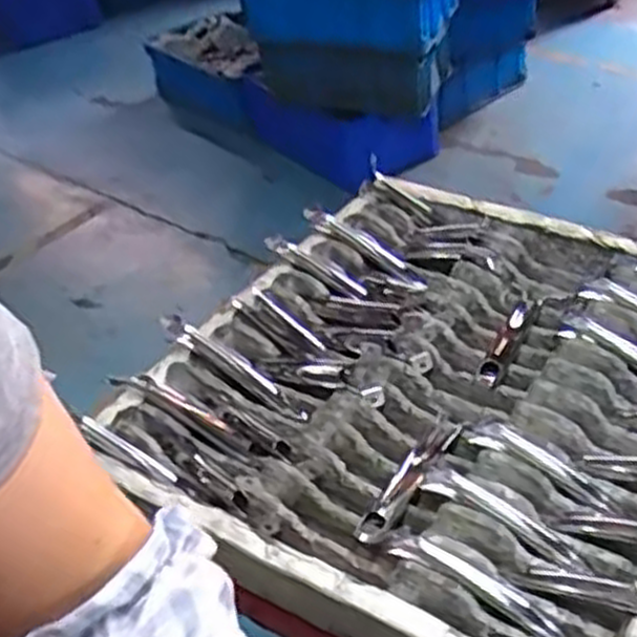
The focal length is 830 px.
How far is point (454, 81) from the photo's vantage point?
2434 mm

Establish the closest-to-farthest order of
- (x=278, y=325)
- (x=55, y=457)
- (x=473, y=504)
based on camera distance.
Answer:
(x=55, y=457)
(x=473, y=504)
(x=278, y=325)

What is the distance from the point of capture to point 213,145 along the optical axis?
8.383 ft

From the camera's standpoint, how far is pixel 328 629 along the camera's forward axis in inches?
26.86

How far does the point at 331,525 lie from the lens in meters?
0.729

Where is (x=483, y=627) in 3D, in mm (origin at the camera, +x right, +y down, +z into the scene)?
(127, 239, 614)

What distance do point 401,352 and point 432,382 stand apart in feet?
0.147

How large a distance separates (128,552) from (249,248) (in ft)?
5.928

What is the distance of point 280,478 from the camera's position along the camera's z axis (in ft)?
2.461

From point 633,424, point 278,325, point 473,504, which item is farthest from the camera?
point 278,325

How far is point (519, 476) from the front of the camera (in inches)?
27.72

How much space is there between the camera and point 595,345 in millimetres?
815

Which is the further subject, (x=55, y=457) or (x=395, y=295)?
(x=395, y=295)

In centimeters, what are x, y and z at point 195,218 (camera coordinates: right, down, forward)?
(-30.7, -25.0, 232.3)

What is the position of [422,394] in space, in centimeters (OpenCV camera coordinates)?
(10.5, 7.6, 83.3)

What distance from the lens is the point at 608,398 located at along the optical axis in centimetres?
77.8

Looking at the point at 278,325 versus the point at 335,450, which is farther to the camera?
the point at 278,325

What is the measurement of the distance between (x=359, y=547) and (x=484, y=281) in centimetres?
36.1

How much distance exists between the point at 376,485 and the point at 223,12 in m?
2.353

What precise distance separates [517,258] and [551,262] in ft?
0.143

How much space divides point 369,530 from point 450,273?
350mm

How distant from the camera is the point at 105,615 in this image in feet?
1.179

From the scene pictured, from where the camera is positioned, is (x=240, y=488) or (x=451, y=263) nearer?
(x=240, y=488)
